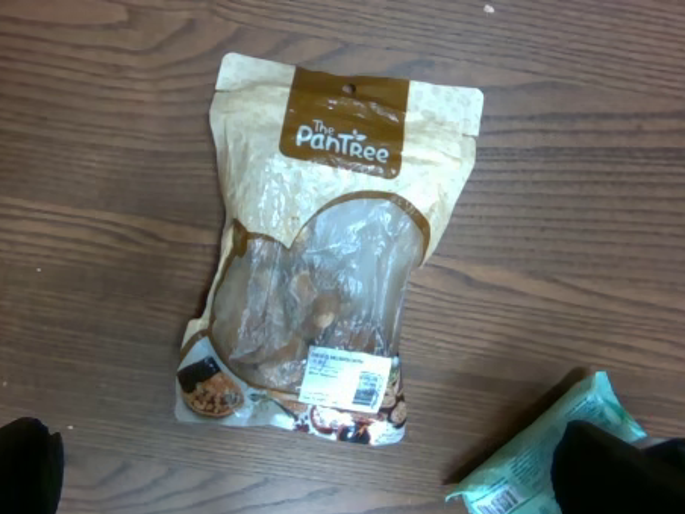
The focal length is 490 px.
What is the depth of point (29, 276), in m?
0.31
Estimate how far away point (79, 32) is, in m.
0.29
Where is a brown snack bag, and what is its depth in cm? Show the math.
Position in the image: (344, 149)
Edge pixels: (299, 429), (351, 75)
Size in the image = √((351 - 299)² + (429 - 75)²) = 358 px
Actual size ≈ 21.8 cm
Depth = focal length · actual size / size in the image = 490 · 21.8 / 358 = 29.8 cm
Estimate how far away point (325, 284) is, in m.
0.29
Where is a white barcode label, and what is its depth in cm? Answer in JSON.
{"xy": [496, 505], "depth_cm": 31.3}
